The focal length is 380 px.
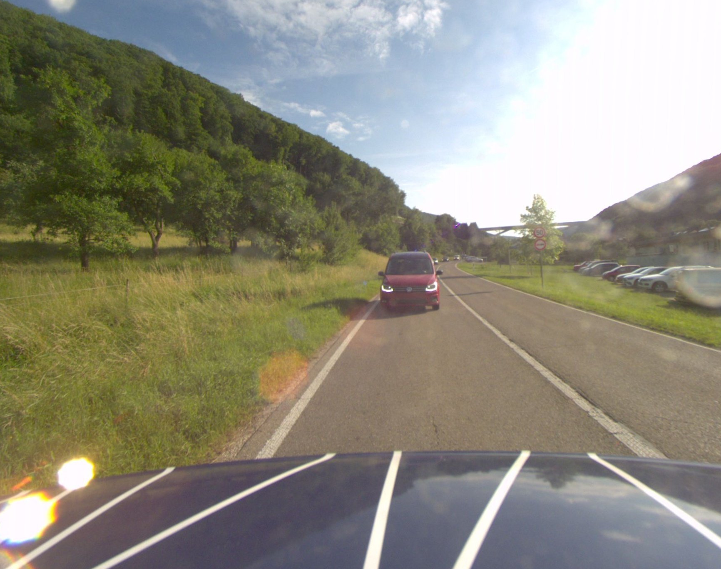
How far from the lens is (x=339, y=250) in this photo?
3462 centimetres

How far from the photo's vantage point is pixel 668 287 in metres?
23.4

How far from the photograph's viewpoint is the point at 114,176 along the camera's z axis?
675 inches

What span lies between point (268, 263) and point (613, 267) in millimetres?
40031

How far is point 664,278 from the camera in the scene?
2342 centimetres

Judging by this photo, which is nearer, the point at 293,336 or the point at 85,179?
the point at 293,336

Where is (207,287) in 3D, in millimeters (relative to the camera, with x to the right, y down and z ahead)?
(-5291, 72, 14015)

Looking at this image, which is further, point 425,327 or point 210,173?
point 210,173

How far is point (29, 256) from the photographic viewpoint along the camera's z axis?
20542mm

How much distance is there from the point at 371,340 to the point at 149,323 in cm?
450

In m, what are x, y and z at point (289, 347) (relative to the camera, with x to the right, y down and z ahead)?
(-1.18, 1.08, 6.80)

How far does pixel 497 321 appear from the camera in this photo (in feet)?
30.5

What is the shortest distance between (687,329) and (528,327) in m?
3.89

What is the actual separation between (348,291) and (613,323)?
11.3m

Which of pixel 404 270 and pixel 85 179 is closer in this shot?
pixel 404 270

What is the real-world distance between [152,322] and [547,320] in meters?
9.63

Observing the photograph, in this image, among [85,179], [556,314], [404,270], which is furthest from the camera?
[85,179]

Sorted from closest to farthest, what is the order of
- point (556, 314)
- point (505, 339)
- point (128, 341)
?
point (505, 339) → point (128, 341) → point (556, 314)

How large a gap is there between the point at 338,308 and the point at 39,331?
6.52 m

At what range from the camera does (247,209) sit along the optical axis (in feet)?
87.3

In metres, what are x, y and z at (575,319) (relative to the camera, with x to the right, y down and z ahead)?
(5.61, 0.90, 9.37)

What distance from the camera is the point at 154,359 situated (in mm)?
6854

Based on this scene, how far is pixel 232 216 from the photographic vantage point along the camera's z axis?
24916 mm
